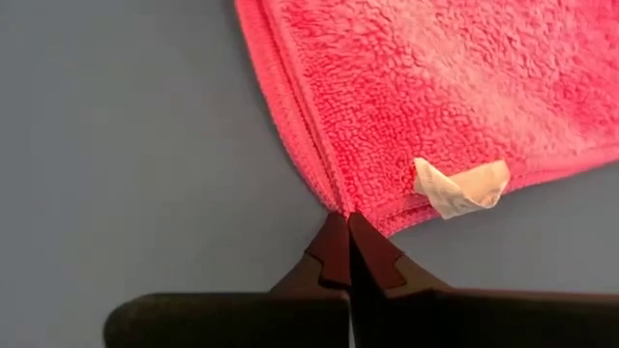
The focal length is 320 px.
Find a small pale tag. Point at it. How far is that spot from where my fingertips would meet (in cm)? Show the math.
Where the fingertips would meet: at (343, 229), depth ≈ 10.9 cm
Small pale tag: at (465, 192), depth ≈ 10.5 cm
Forward = object depth - fingertip depth = 10.5 - 10.9 = -0.4 cm
Right of the fingertips ≈ 4.1 cm
Down from the fingertips ≈ -1.3 cm
Straight-line distance = √(forward² + right² + down²) = √((-0.4)² + 4.1² + (-1.3)²) = 4.3 cm
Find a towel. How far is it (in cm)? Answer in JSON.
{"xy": [465, 83], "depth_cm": 11.7}
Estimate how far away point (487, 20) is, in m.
0.121
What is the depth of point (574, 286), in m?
0.110
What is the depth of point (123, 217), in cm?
11.0
